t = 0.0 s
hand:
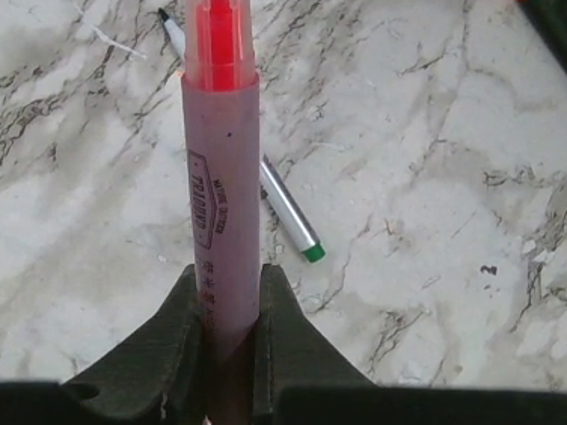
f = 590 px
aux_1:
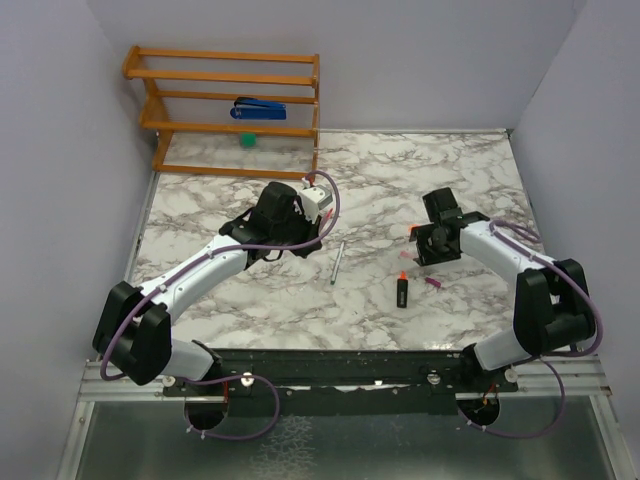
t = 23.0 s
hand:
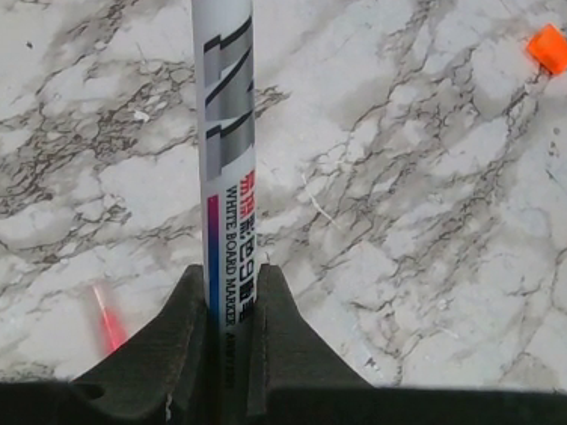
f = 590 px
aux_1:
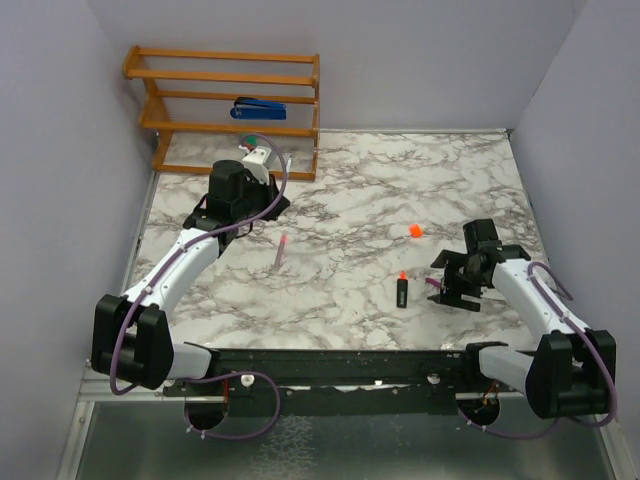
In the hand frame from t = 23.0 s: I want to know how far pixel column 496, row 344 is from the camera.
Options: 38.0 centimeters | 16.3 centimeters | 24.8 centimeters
38.0 centimeters

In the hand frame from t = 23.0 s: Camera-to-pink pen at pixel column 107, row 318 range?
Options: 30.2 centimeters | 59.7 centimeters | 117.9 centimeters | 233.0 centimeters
30.2 centimeters

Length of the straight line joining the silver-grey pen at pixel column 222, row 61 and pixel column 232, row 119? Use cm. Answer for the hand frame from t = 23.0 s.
1.0 centimeters.

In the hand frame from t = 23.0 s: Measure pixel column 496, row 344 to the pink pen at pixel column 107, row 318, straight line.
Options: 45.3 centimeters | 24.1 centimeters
24.1 centimeters

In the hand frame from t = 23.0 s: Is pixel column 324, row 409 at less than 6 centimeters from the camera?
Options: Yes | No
Yes

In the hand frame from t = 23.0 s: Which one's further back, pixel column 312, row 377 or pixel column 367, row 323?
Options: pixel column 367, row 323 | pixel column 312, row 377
pixel column 367, row 323

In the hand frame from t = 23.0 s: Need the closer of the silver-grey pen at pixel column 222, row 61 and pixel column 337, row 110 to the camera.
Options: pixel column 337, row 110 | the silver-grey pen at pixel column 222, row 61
the silver-grey pen at pixel column 222, row 61

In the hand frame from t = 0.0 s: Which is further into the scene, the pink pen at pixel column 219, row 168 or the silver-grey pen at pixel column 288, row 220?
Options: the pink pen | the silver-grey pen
the silver-grey pen

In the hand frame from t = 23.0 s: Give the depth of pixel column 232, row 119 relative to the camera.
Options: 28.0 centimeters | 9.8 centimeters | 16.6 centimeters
9.8 centimeters

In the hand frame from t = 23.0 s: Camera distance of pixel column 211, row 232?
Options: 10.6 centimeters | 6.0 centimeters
10.6 centimeters

